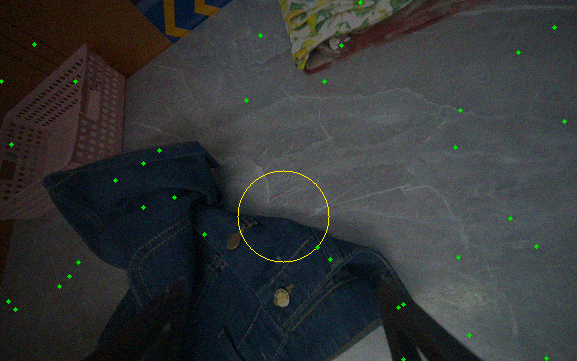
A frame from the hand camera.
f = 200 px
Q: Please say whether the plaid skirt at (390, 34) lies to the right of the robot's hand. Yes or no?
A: Yes.
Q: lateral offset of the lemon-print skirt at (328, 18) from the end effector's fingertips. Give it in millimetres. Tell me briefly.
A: Estimate: 53 millimeters to the right.
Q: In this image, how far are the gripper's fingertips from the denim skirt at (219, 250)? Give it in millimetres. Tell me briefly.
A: My estimate: 166 millimeters.
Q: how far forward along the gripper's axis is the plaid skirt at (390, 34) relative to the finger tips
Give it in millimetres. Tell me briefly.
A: Close to 220 millimeters.
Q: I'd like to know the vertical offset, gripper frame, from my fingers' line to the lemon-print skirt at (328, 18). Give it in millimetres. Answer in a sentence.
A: Offset is 130 millimeters up.
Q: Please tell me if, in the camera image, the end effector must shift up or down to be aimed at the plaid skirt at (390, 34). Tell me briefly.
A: In the picture, up.
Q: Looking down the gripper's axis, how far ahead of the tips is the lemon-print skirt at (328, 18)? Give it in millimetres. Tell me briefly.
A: Approximately 203 millimeters.
